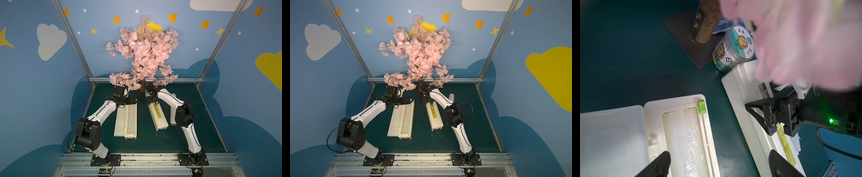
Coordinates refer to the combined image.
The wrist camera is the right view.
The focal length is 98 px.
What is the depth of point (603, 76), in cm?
17.4
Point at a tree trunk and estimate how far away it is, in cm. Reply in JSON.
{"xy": [706, 21], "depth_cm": 20.8}
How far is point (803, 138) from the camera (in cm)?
44.3
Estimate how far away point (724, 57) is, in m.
0.24
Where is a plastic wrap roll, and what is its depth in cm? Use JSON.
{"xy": [685, 138], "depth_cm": 16.1}
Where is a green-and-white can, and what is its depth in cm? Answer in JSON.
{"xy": [734, 50], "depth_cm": 21.6}
